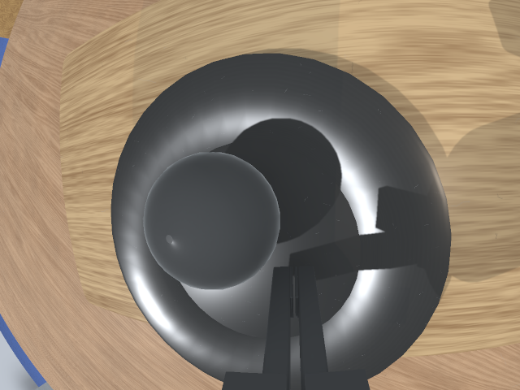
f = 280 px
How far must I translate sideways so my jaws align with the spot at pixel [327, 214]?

1.7 centimetres to the right

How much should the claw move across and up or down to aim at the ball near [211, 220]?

3.1 centimetres to the left, 4.9 centimetres up

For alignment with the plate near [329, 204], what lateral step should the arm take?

1.9 centimetres to the right

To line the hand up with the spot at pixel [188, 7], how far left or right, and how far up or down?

7.5 centimetres to the left, 16.8 centimetres up

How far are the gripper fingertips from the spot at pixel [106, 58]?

22.9 centimetres

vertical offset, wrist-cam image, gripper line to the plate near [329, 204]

3.9 centimetres up

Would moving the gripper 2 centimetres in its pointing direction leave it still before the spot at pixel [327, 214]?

No

